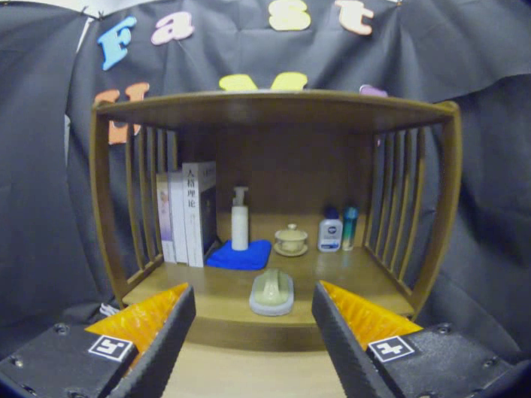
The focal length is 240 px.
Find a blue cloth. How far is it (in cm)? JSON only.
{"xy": [230, 259], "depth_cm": 53.7}
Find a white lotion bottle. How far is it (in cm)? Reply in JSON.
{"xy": [240, 210], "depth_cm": 60.6}
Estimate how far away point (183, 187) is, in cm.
49.3
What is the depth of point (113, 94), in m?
0.898
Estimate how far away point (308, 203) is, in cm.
63.1
